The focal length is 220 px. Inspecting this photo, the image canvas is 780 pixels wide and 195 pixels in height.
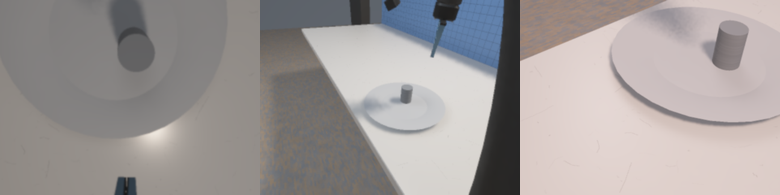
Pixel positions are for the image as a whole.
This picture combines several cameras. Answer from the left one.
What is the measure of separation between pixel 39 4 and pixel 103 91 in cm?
12.0

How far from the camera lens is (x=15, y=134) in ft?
1.079

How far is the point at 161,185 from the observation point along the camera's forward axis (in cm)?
38.1

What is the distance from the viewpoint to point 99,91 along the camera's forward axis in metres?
0.303

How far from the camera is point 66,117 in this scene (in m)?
0.306

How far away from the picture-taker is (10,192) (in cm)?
37.3

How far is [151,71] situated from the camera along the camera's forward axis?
0.294 m

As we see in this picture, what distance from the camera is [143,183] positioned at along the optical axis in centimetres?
37.7

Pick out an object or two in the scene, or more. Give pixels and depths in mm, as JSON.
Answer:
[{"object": "cylinder", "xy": [135, 50], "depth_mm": 229}]

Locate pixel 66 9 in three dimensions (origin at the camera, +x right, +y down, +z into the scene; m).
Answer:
(-0.071, -0.097, 0.263)

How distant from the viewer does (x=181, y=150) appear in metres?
0.352

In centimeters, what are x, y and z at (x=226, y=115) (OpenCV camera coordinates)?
(14.6, 2.9, 33.0)
